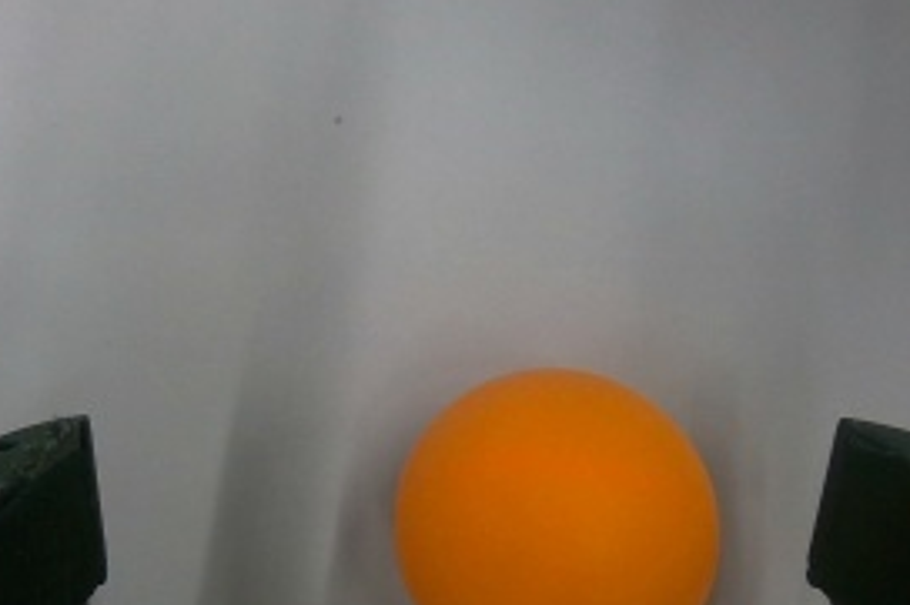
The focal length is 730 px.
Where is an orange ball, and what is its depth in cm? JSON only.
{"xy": [557, 529], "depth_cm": 7.7}
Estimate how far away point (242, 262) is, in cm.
12.5
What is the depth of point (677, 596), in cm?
8.1
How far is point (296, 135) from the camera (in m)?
0.127
